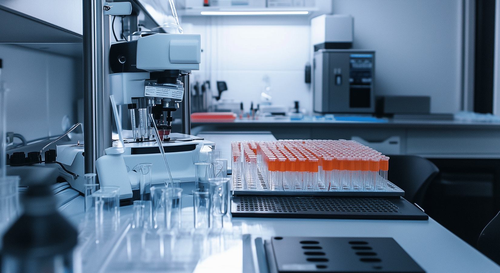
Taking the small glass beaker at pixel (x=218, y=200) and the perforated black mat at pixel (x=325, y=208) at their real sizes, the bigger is the perforated black mat.
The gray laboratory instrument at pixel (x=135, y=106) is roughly 23.3cm across.
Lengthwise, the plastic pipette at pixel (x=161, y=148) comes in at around 16.4cm.
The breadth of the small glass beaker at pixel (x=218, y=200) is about 3.2cm.
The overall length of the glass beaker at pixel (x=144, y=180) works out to 7.4cm.
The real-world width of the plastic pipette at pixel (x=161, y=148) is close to 0.7cm.
